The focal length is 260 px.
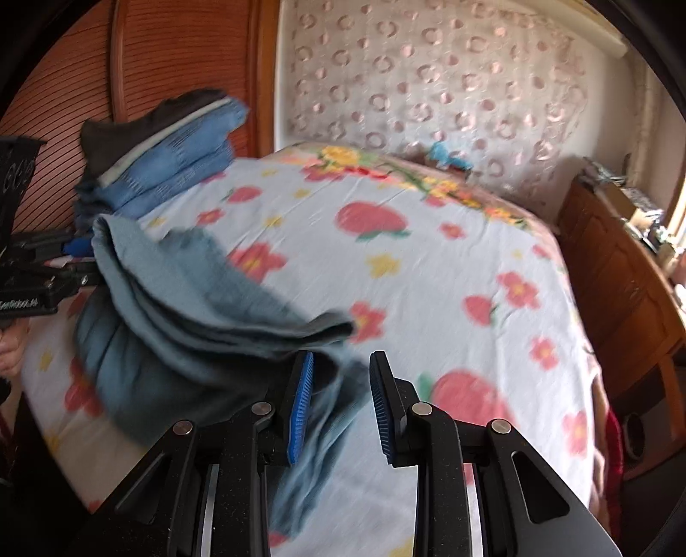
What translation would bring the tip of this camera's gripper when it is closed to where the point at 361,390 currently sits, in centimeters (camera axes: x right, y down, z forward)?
(1.2, 1.6, 1.8)

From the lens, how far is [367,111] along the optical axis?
1701mm

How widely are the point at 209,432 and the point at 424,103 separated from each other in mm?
2129

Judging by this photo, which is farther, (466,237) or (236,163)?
(236,163)

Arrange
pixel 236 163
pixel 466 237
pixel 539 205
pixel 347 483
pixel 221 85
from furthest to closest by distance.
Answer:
pixel 539 205, pixel 221 85, pixel 236 163, pixel 466 237, pixel 347 483

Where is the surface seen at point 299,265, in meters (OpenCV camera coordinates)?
(-0.033, -0.028, 0.230)

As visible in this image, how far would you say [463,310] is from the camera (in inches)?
8.13

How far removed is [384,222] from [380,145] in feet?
6.352

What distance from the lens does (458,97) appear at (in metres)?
1.385

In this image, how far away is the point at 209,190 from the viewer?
332 mm

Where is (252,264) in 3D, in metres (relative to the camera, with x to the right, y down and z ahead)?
(-0.074, -0.029, 0.228)

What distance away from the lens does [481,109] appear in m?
1.371

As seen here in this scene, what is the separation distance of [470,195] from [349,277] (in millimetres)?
1282

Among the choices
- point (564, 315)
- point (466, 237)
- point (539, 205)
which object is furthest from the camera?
point (539, 205)

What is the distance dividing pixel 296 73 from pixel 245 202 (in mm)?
2131

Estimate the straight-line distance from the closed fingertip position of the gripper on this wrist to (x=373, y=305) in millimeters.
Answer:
85

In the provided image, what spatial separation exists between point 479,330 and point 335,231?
16.3 cm

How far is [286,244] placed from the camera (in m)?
0.250

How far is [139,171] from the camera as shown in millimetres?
249

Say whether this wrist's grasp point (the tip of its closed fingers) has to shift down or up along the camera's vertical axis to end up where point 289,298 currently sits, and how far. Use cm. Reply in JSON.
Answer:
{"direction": "up", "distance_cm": 3.6}

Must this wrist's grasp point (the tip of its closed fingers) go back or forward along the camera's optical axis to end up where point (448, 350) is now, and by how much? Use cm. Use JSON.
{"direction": "forward", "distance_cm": 5.0}

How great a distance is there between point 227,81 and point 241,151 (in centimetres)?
38.7

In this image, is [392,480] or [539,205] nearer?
[392,480]

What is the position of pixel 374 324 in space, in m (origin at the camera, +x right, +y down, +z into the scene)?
(0.026, 0.019, 0.192)

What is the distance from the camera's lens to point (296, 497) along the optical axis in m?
0.106

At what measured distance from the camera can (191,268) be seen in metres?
0.200
